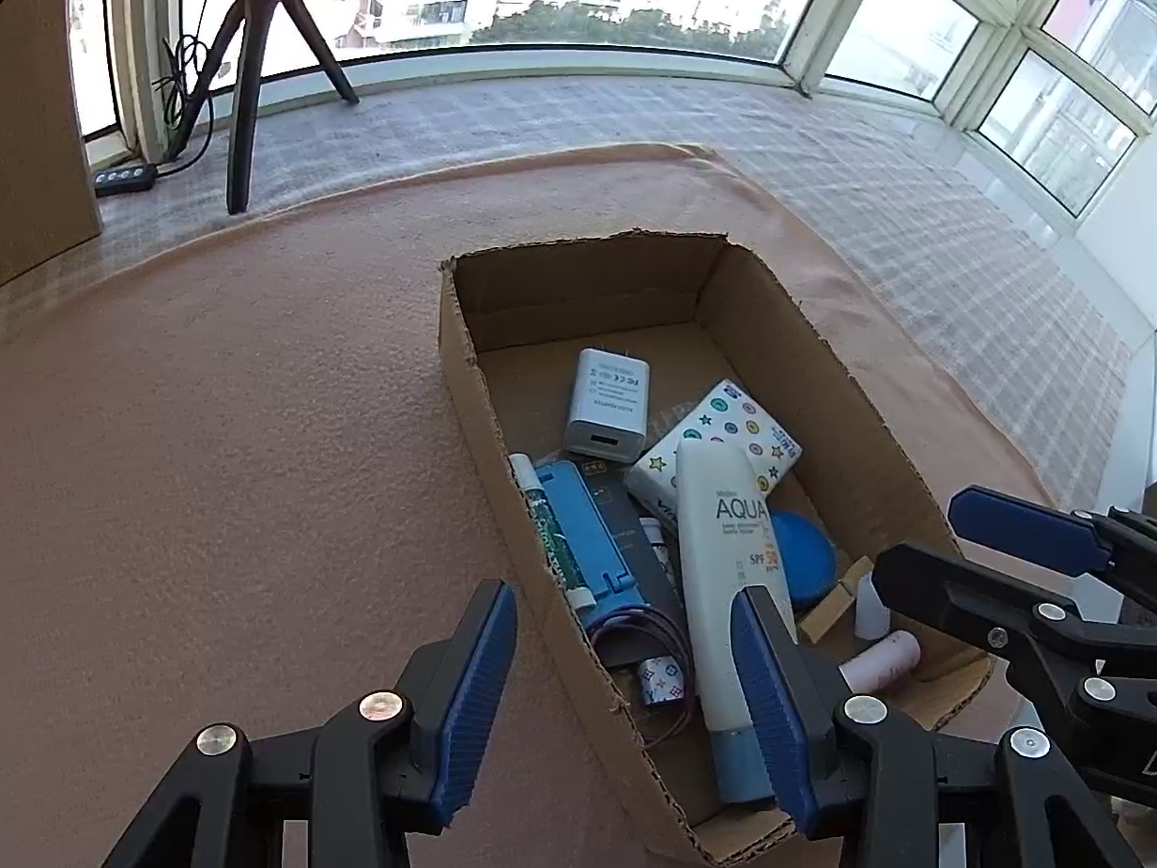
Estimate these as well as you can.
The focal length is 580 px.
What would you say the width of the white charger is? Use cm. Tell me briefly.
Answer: Probably around 3.5 centimeters.
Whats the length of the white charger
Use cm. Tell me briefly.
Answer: That's around 5.2 centimeters.
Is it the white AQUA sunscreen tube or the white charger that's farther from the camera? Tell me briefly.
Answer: It's the white charger.
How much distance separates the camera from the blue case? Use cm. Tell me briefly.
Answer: That's 23.5 centimeters.
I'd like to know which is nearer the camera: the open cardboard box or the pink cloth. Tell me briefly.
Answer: The closer one is the pink cloth.
